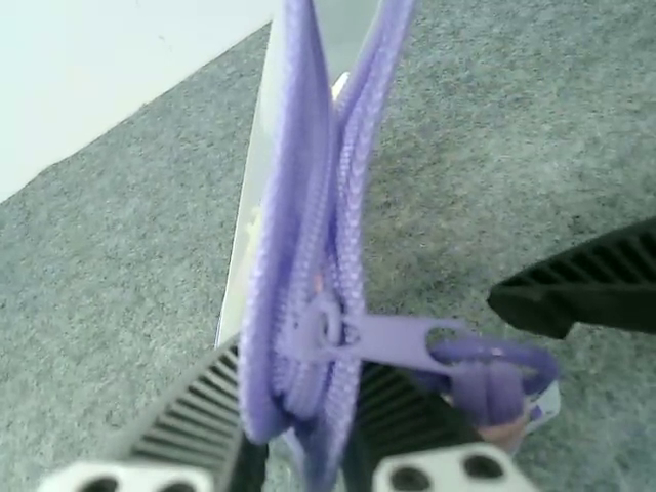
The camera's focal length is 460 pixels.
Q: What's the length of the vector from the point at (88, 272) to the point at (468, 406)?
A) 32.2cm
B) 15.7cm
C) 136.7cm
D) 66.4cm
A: A)
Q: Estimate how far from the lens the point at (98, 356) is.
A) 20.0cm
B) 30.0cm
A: B)
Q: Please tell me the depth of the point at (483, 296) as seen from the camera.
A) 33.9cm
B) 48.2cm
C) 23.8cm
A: C)
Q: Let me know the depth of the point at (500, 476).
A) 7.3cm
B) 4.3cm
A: A)
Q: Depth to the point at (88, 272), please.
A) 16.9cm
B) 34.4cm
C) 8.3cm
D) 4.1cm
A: B)
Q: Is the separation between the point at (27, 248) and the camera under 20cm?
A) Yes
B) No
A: B)
